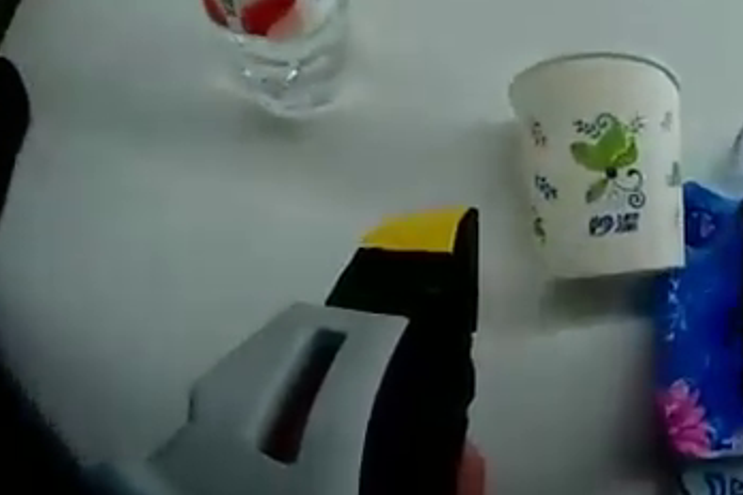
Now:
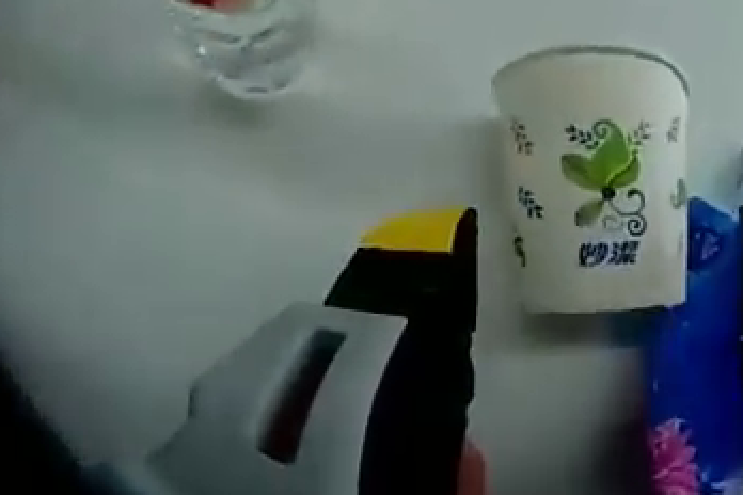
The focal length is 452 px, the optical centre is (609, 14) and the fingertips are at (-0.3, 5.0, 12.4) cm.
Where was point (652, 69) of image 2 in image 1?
[646, 71]
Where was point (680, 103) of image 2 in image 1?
[672, 98]
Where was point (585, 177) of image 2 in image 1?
[592, 160]
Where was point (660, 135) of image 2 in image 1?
[655, 125]
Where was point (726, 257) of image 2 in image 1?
[724, 237]
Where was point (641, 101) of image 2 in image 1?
[636, 97]
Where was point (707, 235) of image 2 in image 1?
[704, 215]
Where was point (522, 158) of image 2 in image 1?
[538, 151]
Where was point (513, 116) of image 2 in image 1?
[530, 116]
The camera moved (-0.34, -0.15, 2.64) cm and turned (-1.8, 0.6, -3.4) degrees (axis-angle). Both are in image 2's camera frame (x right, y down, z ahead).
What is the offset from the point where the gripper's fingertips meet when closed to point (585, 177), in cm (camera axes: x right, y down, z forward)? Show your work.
In image 1: (592, 160)
Lens distortion: small
Without the rotation = (592, 160) rotated by (1.8, -0.6, 3.4) degrees = (579, 143)
Shift in y = 143 - 177 = -34 px
Pixels from centre = 143 - 14 = 129 px
Depth = (focal length * move down - pixels from centre * move ahead) / shift = (452 * (-0.15) - 129 * 2.64) / (-34) = (-67.8 - 340.56) / (-34) = -408.36 / (-34) = 12.0 cm
Right of the camera ~ -0.7 cm
Down from the camera ~ 4.5 cm
From the fingertips = (right, down, depth) - fingertips = (-0.7, 4.5, 12.0) - (-0.3, 5.0, 12.4) = (-0.4, -0.5, -0.4) cm
Between the fingers? yes
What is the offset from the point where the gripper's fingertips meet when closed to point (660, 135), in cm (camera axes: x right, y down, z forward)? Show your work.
In image 1: (655, 125)
Lens distortion: small
Without the rotation = (655, 125) rotated by (1.8, -0.6, 3.4) degrees = (644, 112)
Shift in y = 112 - 135 = -23 px
Pixels from centre = 112 - 14 = 98 px
Depth = (focal length * move down - pixels from centre * move ahead) / shift = (452 * (-0.15) - 98 * 2.64) / (-23) = (-67.8 - 258.72) / (-23) = -326.52 / (-23) = 14.2 cm
Right of the camera = (x - centre x) * depth / focal length = (660 - 609) * 14.2 / 452 = 1.6 cm
Down from the camera = (y - centre y) * depth / focal length = (135 - 14) * 14.2 / 452 = 3.8 cm
From the fingertips = (right, down, depth) - fingertips = (1.6, 3.8, 14.2) - (-0.3, 5.0, 12.4) = (1.9, -1.2, 1.8) cm
Between the fingers? no
